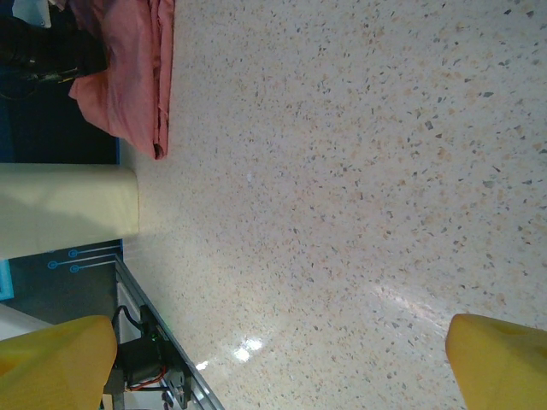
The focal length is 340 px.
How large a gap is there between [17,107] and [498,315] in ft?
2.441

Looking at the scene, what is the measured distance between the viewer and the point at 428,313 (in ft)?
0.577

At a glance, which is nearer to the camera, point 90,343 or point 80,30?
point 90,343

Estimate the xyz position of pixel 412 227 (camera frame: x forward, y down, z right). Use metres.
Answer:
(0.178, 0.010, 0.073)

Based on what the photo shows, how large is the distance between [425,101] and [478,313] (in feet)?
0.345

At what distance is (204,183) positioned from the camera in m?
0.368

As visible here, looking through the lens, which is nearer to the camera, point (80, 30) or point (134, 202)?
point (80, 30)

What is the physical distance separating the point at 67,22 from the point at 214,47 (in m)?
0.251

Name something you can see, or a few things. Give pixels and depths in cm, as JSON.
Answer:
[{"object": "pink t-shirt", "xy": [128, 77], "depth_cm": 43.7}]

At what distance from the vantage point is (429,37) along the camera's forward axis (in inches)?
6.33

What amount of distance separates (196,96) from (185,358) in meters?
0.357

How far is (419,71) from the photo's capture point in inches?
6.56

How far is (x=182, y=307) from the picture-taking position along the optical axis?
1.518 feet

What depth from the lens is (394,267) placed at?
189 mm

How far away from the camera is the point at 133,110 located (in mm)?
437

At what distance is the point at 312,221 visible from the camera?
23.9 centimetres

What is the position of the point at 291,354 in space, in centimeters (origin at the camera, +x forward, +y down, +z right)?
(27.5, 12.1, 1.4)

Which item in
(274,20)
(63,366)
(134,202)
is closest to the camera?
(63,366)
